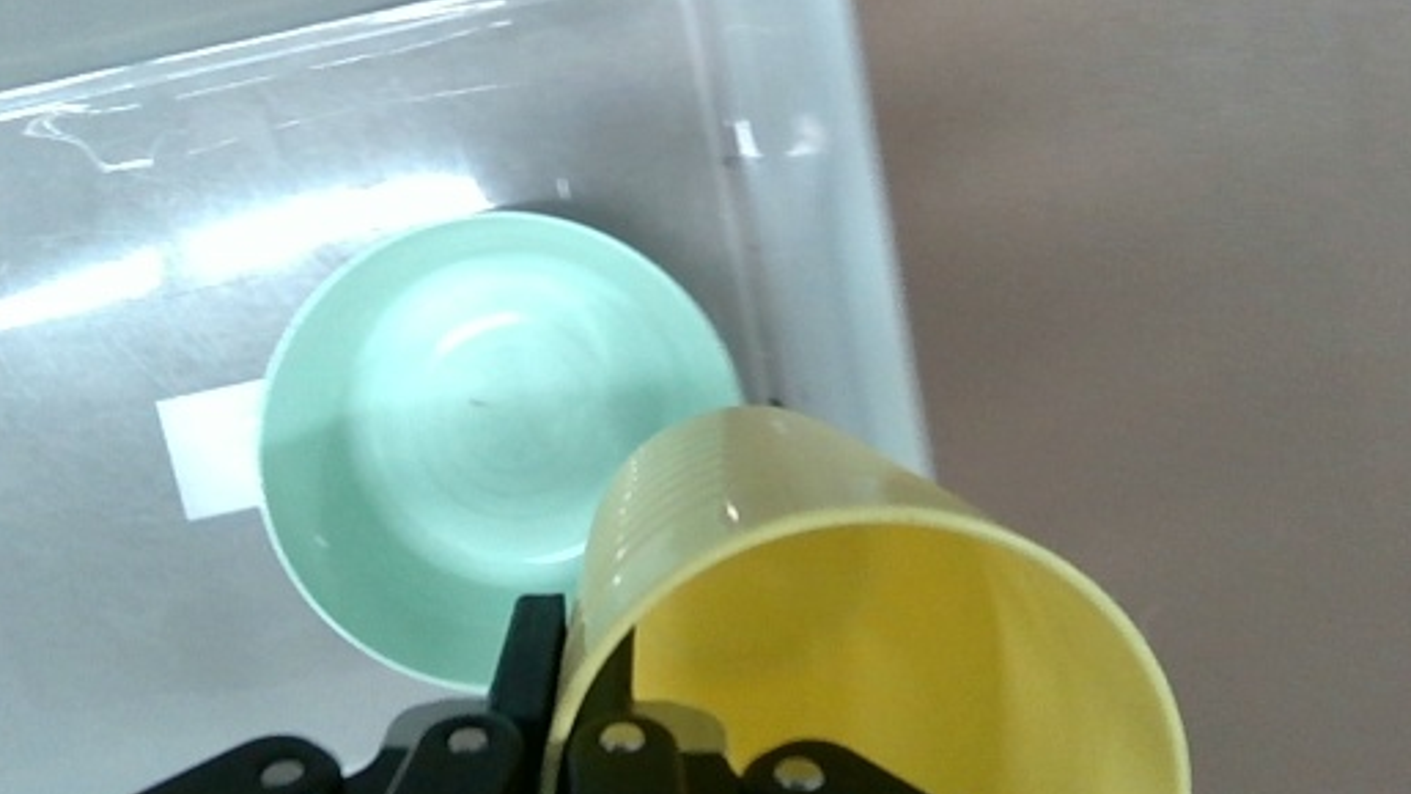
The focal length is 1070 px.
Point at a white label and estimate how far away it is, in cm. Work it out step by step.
Pixel: (204, 454)
Edge pixels: (207, 390), (233, 511)
Size in the image = sqrt((233 - 207)**2 + (511 - 390)**2) = 124 px
Physical size ~ 3.6 cm
Distance from the camera = focal length * physical size / size in the image = 1070 * 3.6 / 124 = 31.1 cm
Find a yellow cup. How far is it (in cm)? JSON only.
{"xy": [904, 671], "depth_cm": 18.5}
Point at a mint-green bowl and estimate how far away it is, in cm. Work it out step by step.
Pixel: (468, 424)
Edge pixels: (308, 599), (618, 242)
Size in the image = sqrt((618 - 308)**2 + (599 - 242)**2) = 473 px
Physical size ~ 12.4 cm
Distance from the camera = focal length * physical size / size in the image = 1070 * 12.4 / 473 = 28.1 cm
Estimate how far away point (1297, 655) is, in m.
0.321
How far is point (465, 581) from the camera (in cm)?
31.0
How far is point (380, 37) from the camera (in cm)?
29.1
